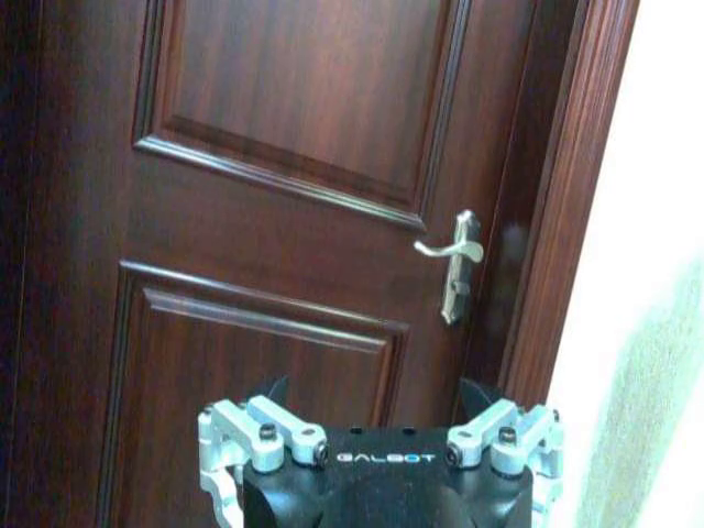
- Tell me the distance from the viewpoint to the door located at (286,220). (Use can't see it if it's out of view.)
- 0.550m
